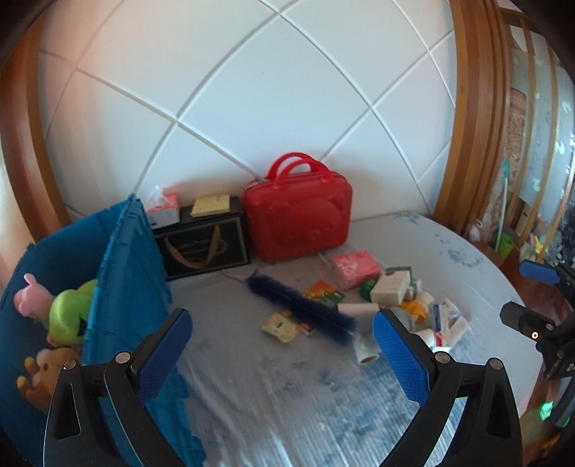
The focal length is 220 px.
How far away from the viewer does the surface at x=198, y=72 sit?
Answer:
The surface at x=198, y=72 has a depth from the camera of 41.1 cm.
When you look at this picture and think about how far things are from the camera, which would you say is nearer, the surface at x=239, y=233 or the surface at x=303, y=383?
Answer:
For the surface at x=239, y=233 versus the surface at x=303, y=383, closer to the camera is the surface at x=303, y=383.
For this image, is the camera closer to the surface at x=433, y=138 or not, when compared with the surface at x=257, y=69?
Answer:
no
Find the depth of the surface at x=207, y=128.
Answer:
From the viewpoint of this photo, the surface at x=207, y=128 is 51.6 cm away.
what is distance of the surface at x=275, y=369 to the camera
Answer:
The range from the camera to the surface at x=275, y=369 is 41.6 cm.
